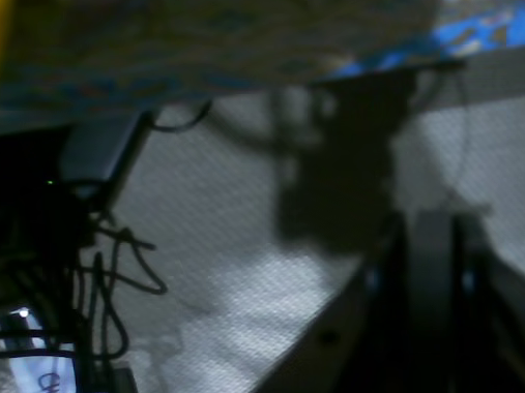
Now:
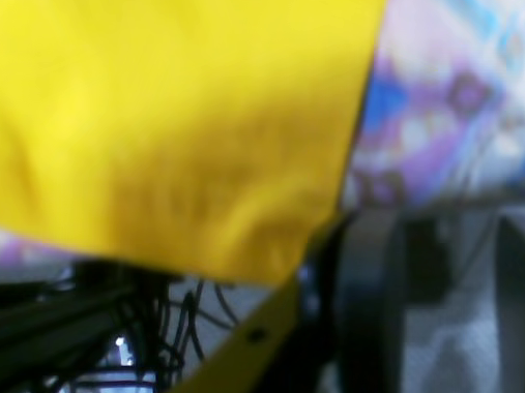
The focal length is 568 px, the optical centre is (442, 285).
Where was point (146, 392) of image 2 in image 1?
[65, 364]
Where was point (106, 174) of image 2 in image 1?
out of view
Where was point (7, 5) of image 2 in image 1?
out of view
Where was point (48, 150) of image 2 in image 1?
out of view
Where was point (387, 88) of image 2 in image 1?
out of view
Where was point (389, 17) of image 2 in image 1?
out of view
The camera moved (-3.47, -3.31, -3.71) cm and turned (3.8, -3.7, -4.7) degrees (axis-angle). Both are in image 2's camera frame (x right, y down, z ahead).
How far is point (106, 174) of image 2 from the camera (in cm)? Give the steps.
Match in image 1: out of view, so can't triangulate
Estimated depth ≈ 12.7 cm
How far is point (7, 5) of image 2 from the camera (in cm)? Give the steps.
Match in image 1: out of view, so can't triangulate
Estimated depth ≈ 11.9 cm
